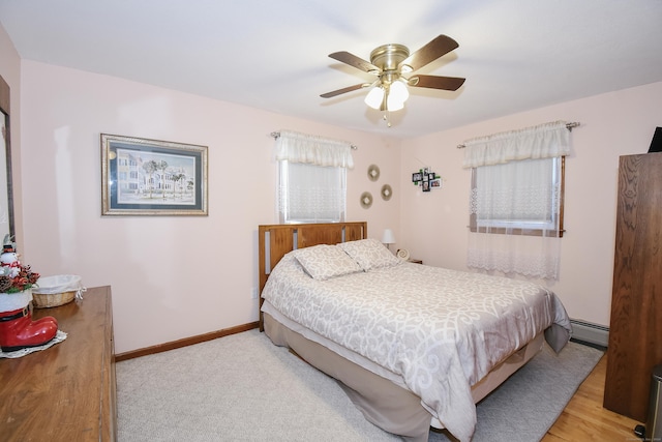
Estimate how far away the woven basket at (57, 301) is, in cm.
173.1
